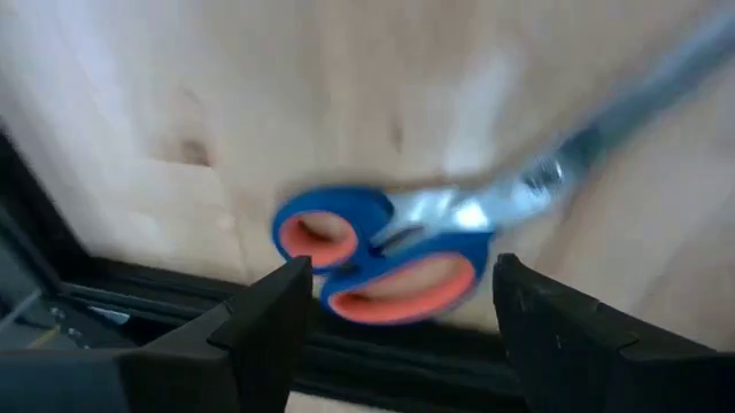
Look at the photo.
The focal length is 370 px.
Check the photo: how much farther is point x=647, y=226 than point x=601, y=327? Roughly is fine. Around 7 cm.
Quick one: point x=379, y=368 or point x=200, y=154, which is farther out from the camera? Point x=379, y=368.
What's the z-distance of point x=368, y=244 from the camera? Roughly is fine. Around 16 cm.
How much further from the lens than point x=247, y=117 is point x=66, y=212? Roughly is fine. Around 6 cm.
